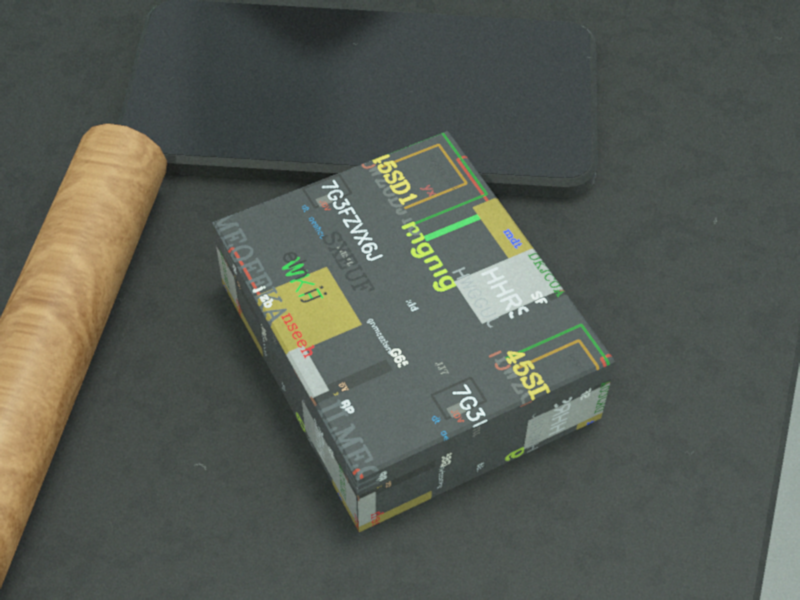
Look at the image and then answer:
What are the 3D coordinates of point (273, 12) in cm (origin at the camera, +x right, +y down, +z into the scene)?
(-4.0, -9.1, 42.1)

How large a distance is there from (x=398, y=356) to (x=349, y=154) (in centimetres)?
8.7

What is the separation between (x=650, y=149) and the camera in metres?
0.400

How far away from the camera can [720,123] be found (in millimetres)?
406

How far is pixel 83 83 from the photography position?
41.4 centimetres

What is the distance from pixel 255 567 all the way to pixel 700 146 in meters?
0.185

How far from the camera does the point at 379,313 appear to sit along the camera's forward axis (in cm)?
33.0

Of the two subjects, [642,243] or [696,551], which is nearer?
[696,551]

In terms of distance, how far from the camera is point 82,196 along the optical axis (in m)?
0.355

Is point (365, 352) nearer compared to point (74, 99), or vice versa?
point (365, 352)

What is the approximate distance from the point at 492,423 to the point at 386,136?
0.111 meters

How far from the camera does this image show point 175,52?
0.411m

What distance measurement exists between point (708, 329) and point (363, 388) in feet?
0.340

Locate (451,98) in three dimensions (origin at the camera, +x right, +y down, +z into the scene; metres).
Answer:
(0.015, -0.060, 0.400)

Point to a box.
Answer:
(410, 326)

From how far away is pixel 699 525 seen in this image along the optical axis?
0.329 meters

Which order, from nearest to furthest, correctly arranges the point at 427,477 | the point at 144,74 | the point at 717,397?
the point at 427,477 < the point at 717,397 < the point at 144,74

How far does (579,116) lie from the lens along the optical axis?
396 mm
